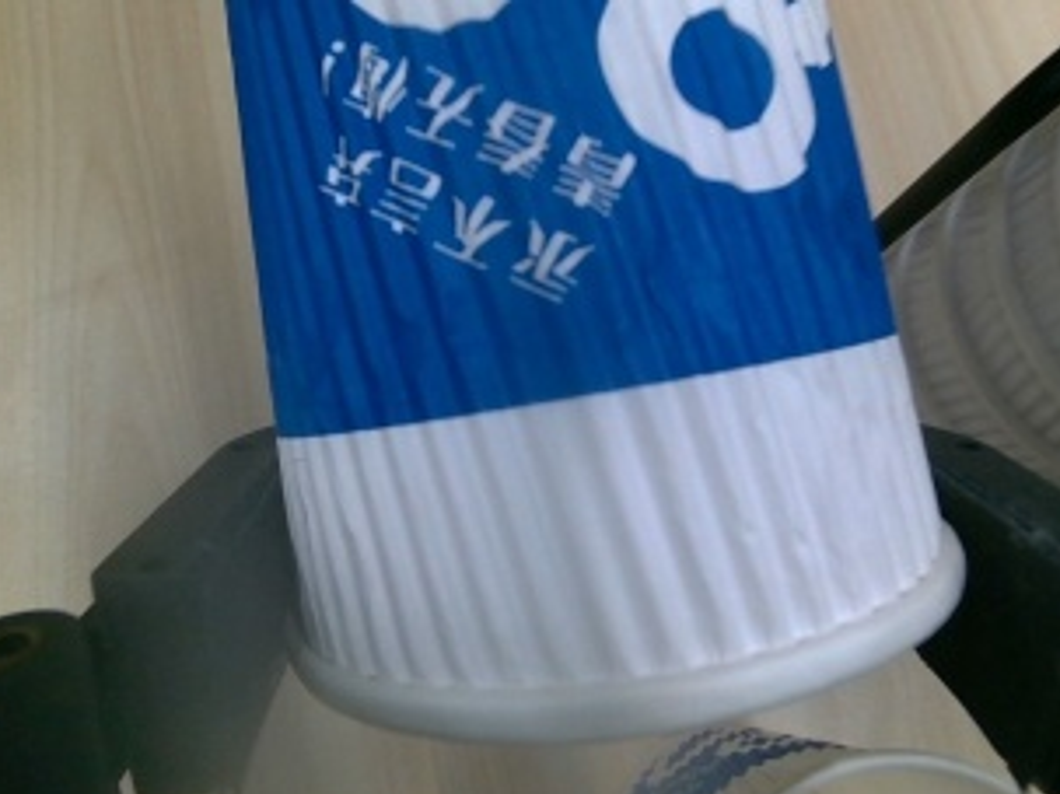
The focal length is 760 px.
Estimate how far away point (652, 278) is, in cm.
5.9
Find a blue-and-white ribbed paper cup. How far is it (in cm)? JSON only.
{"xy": [624, 540], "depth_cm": 6.0}
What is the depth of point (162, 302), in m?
0.219
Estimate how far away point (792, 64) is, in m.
0.061
